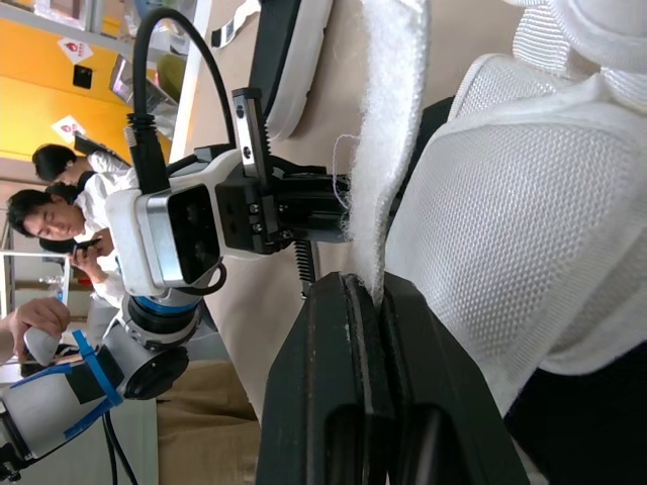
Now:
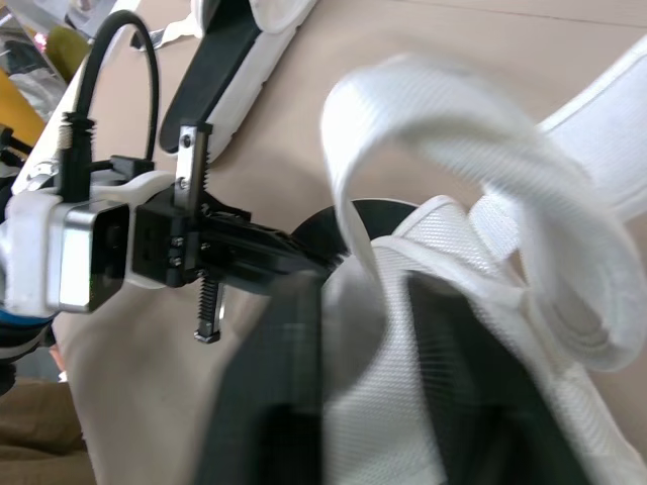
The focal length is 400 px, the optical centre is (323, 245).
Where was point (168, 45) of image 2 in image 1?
[240, 32]
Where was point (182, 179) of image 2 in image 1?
[246, 149]
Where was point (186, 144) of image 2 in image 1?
[240, 115]
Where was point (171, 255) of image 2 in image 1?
[252, 222]
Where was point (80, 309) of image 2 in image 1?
[182, 284]
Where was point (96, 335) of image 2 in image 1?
[239, 314]
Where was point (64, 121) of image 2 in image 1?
[128, 123]
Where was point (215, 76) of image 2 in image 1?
[276, 41]
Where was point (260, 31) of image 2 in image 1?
out of view
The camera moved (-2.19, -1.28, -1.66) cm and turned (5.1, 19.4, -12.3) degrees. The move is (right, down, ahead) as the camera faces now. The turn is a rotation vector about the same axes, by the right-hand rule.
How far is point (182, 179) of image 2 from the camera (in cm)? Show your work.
Match in image 1: (246, 149)
Lens distortion: small
With the camera's turn undone = (246, 149) rotated by (-5.1, -19.4, 12.3) degrees = (116, 145)
Parallax in x = 116 - 182 = -66 px
Pixels from centre = 116 - 323 = -207 px
Depth = (focal length * move right - pixels from centre * move ahead) / parallax = (400 * (-2.19) - (-207) * (-1.66)) / (-66) = (-876 - 343.62) / (-66) = -1219.62 / (-66) = 18.5 cm
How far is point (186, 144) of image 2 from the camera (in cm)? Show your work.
Match in image 1: (240, 115)
Lens distortion: small
With the camera's turn undone = (240, 115) rotated by (-5.1, -19.4, 12.3) degrees = (119, 108)
Parallax in x = 119 - 186 = -67 px
Pixels from centre = 119 - 323 = -204 px
Depth = (focal length * move right - pixels from centre * move ahead) / parallax = (400 * (-2.19) - (-204) * (-1.66)) / (-67) = (-876 - 338.64) / (-67) = -1214.64 / (-67) = 18.1 cm
